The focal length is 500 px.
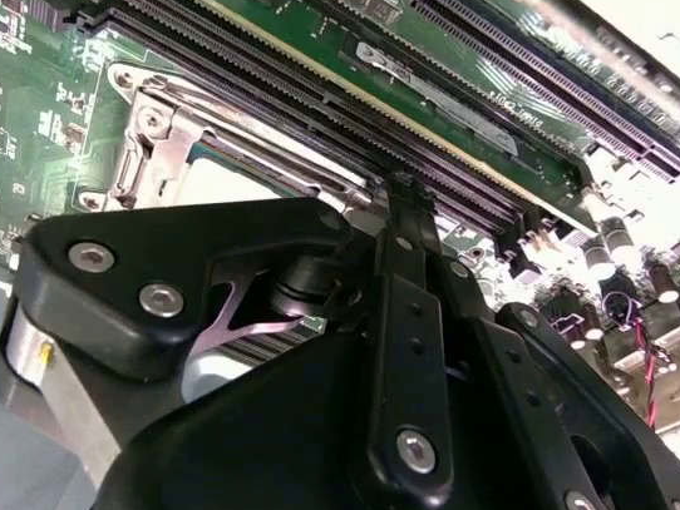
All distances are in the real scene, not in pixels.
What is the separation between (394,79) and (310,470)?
0.284 ft

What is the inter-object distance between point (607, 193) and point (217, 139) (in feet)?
0.397

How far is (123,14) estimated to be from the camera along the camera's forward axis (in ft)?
0.420

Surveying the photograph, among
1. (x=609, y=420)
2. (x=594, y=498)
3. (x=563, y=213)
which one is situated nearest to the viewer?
(x=594, y=498)

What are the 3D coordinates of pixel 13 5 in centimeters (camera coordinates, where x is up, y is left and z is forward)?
(6.8, 8.9, 13.6)

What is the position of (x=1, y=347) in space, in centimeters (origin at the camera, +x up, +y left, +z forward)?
(-1.5, 5.4, 8.1)

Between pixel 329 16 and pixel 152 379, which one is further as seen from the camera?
pixel 329 16

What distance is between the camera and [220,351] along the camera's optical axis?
239 millimetres

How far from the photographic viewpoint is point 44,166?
17.5cm

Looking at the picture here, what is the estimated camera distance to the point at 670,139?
0.131 m

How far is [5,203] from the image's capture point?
19.1 centimetres

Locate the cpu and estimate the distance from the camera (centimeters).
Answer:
(245, 177), 15.6 centimeters

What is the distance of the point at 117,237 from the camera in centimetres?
8.0

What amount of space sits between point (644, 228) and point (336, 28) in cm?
11.6

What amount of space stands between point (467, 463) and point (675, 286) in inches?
5.05

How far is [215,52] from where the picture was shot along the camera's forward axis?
0.135 m

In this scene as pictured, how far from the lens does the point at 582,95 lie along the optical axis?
0.389ft

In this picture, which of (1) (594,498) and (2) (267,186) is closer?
(1) (594,498)
